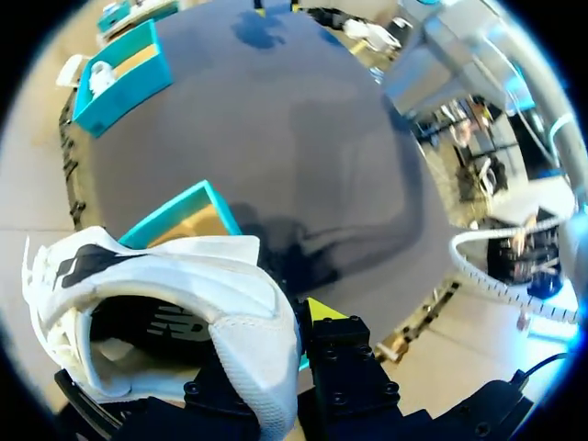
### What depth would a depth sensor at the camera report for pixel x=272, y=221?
about 432 millimeters

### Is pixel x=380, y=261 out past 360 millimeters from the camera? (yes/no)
yes

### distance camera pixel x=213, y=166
about 406 millimeters

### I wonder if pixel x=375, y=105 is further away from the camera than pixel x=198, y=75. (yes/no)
yes

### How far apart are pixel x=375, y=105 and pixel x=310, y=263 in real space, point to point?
about 539 millimeters

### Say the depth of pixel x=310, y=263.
about 448 millimeters

